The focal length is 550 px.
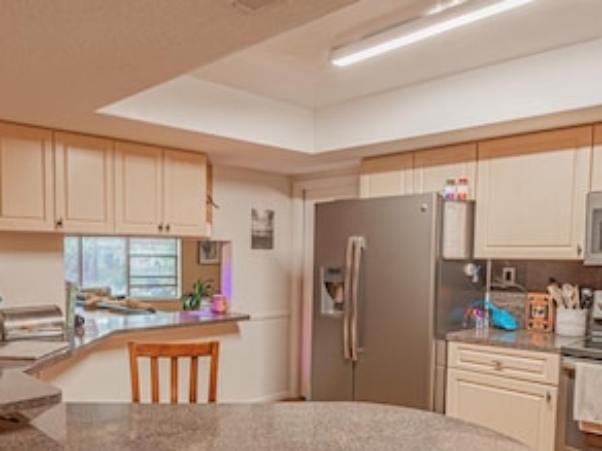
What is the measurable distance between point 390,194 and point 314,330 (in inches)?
43.3

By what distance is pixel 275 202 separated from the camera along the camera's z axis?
500 centimetres

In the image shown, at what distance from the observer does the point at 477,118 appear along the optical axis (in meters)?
3.42

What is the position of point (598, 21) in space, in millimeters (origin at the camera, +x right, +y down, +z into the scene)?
(1293, -891, 2915)

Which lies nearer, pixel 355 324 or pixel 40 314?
pixel 40 314

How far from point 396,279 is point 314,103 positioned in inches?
52.5

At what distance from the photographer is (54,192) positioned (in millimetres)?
3039

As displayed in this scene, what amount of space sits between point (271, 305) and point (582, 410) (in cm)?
253

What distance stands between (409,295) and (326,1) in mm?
2238

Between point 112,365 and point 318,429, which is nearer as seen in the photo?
point 318,429

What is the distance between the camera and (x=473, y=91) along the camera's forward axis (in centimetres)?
345

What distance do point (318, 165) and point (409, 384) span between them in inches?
76.7

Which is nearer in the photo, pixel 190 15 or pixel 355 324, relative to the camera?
pixel 190 15

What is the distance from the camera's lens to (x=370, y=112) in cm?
386

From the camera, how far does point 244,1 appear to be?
1.68 meters

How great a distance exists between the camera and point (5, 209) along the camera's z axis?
2805 millimetres

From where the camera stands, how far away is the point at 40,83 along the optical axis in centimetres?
226

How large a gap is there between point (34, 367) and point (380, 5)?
2145 mm

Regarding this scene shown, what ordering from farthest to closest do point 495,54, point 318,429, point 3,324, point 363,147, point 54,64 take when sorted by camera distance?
point 363,147
point 495,54
point 3,324
point 54,64
point 318,429

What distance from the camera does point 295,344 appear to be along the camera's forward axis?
5.02 meters

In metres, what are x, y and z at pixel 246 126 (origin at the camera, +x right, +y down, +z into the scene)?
(-0.38, -0.62, 3.63)

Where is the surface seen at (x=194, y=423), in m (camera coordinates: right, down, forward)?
(-0.34, 0.63, 1.65)

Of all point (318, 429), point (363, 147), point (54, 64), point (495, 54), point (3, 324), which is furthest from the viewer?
point (363, 147)
